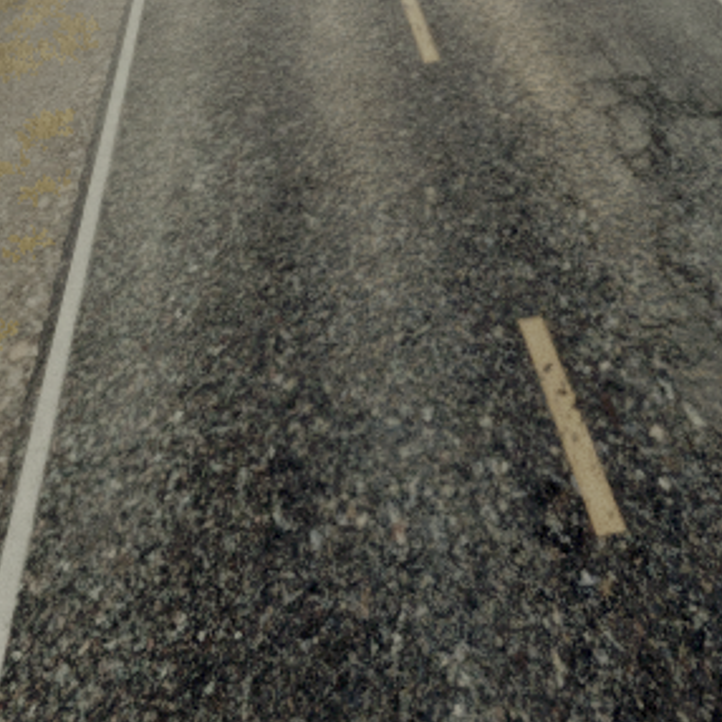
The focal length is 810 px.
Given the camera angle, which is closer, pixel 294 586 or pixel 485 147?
pixel 294 586

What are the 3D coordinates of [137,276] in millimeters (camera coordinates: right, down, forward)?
(-1899, -760, 7042)

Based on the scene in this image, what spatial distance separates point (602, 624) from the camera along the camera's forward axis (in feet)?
14.4

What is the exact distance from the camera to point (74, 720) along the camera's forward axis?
4661mm

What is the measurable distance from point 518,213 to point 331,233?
1610mm

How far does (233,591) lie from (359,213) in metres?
3.44

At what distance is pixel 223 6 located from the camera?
10490mm

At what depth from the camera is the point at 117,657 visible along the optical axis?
4832 mm

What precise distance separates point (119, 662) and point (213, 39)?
7.64 metres

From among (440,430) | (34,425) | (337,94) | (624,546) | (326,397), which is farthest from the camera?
(337,94)

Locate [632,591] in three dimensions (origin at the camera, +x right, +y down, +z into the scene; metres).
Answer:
(1.49, 1.23, 4.47)

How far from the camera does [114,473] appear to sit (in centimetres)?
569

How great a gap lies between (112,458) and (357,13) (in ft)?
21.4

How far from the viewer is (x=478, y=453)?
5217 millimetres

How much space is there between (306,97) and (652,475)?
220 inches

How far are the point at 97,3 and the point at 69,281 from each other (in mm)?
6558

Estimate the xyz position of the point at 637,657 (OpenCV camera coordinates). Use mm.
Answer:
(1429, 1495, 4258)

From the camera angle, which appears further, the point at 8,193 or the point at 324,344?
the point at 8,193

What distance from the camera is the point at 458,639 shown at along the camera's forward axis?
449cm

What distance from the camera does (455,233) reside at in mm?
6644

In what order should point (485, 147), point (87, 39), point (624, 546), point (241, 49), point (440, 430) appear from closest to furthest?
point (624, 546) < point (440, 430) < point (485, 147) < point (241, 49) < point (87, 39)

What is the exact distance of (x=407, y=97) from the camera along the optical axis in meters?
8.19

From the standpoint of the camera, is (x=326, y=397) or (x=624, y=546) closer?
(x=624, y=546)
